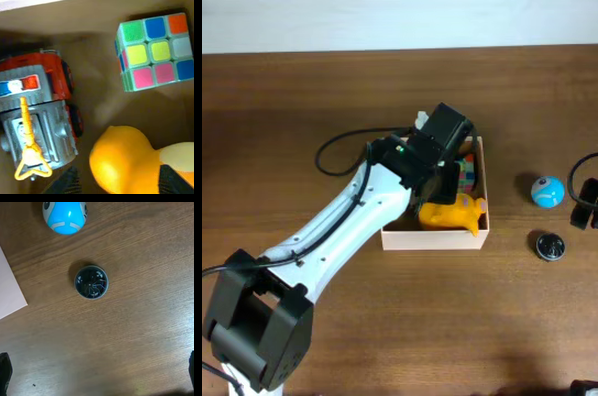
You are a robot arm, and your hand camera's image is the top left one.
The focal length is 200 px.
1. State whether the colour cube @ <156, 51> appears left or right of the gripper. Return JSON.
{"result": "right"}
2. How far off is the red-and-grey toy truck @ <36, 111> from the fingertips in each gripper direction in inches? Return JSON. Count right and up and forward as positive.
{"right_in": -2.4, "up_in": 0.2, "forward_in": 2.1}
3. I need to know whether the orange-yellow rubber toy @ <132, 166> is less than 6.3 inches from the hand's fingertips. Return JSON.
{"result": true}
